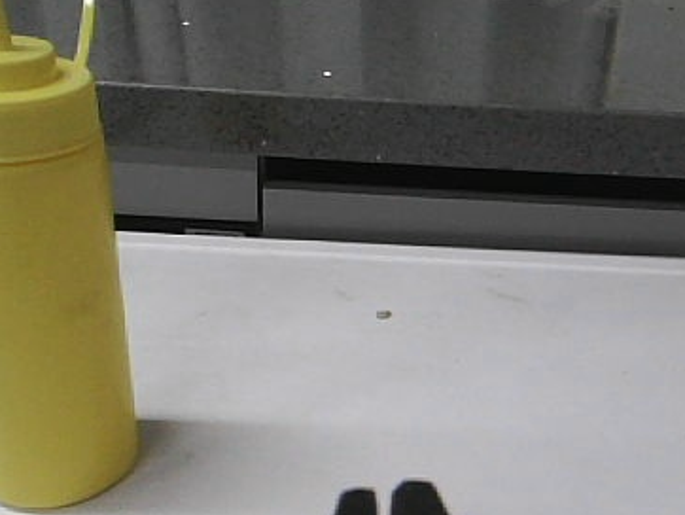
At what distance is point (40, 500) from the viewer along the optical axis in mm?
361

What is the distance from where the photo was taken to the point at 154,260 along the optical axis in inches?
22.36

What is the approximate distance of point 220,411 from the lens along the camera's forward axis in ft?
1.403

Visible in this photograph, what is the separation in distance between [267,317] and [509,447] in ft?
0.530

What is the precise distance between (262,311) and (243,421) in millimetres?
103

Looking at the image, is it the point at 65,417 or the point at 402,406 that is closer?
the point at 65,417

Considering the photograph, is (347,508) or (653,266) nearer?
(347,508)

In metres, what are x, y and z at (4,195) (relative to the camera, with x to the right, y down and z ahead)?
(-0.108, -0.019, 0.306)

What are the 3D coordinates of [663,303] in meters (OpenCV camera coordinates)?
(0.184, 0.027, 0.528)

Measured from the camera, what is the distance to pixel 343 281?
54.8cm

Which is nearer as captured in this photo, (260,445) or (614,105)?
(260,445)

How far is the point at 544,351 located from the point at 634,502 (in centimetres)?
12.0

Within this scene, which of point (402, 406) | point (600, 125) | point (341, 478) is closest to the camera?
point (341, 478)

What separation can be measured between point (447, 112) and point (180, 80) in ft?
0.527

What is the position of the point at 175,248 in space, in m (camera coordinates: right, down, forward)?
(-0.103, -0.005, 0.582)

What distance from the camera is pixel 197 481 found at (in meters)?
0.381

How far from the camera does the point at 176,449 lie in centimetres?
40.0

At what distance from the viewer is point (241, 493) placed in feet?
1.231

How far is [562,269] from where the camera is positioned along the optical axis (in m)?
0.566

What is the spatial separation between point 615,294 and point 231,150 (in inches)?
9.61

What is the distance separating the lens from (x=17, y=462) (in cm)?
35.3

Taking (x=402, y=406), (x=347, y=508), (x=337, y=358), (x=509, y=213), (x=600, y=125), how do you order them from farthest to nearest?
(x=509, y=213), (x=600, y=125), (x=337, y=358), (x=402, y=406), (x=347, y=508)

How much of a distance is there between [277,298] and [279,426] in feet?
0.400
